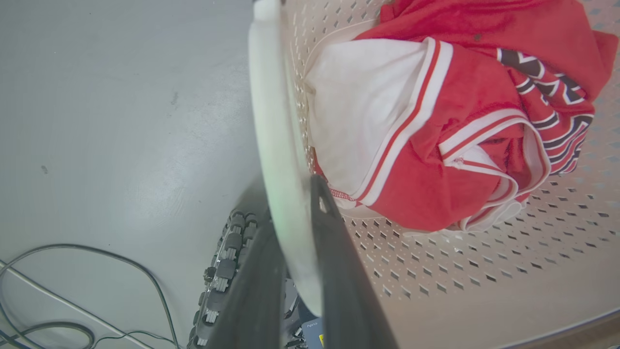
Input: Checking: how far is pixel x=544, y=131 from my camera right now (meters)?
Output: 0.211m
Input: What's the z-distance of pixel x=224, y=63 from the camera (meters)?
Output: 0.333m
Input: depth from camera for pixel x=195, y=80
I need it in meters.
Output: 0.335m
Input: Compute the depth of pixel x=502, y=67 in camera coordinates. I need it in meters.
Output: 0.198m
